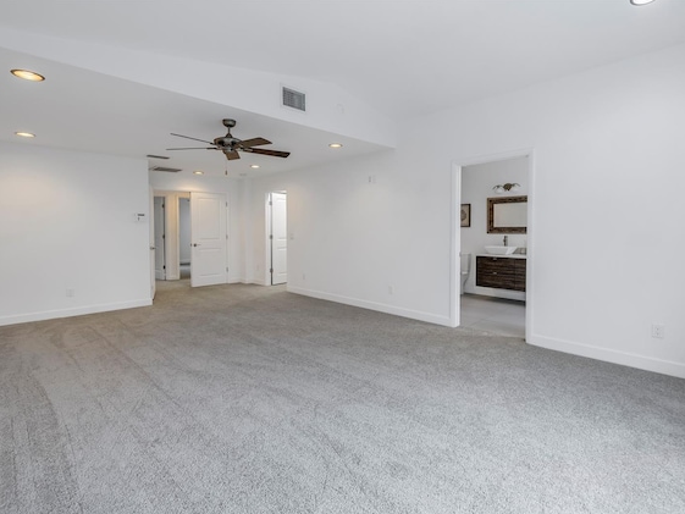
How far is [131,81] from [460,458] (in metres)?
3.61

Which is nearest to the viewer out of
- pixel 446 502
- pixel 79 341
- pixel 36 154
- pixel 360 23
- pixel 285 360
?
pixel 446 502

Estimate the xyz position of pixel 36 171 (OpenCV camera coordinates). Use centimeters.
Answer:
(-424, -119, 509)

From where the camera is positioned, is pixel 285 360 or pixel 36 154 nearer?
pixel 285 360

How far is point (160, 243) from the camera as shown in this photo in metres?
9.55

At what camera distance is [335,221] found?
20.7 feet

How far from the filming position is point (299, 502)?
1697mm

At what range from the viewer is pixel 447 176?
15.3ft

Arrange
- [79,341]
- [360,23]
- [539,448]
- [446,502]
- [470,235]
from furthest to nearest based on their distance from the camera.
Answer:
[470,235]
[79,341]
[360,23]
[539,448]
[446,502]

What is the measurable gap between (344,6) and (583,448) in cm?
335

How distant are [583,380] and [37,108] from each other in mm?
5621

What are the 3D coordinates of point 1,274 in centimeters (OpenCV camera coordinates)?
(-452, 23, 489)

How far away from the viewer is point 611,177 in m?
3.36

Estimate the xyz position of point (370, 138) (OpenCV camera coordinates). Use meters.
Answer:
(0.38, -1.59, 4.85)

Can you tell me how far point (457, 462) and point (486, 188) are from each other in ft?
18.7

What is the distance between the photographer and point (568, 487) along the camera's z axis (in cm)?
176

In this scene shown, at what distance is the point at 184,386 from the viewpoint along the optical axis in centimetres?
295

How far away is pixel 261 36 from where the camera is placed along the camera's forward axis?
3.05 meters

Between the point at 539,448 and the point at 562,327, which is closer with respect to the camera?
the point at 539,448

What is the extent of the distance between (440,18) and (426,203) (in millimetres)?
2368

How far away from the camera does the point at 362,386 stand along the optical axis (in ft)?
9.67

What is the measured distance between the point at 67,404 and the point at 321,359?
200cm
